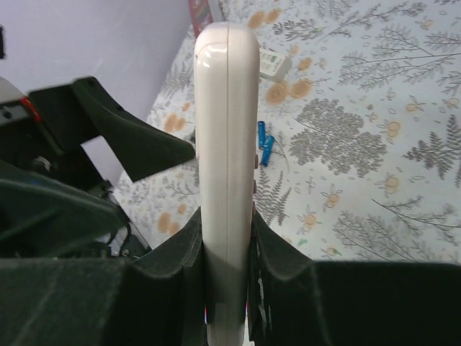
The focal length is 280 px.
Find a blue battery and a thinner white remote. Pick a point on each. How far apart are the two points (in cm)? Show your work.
Blue battery: at (268, 148), depth: about 39.0 cm
Thinner white remote: at (226, 66), depth: about 6.6 cm
Difference in the image plane: about 5.4 cm
Depth difference = 39.0 - 6.6 = 32.4 cm
Total distance = sqrt(difference in the image plane^2 + depth difference^2) = sqrt(5.4^2 + 32.4^2) = 32.8 cm
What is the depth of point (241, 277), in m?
0.097
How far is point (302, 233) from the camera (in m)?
0.327
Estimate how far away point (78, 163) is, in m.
0.235
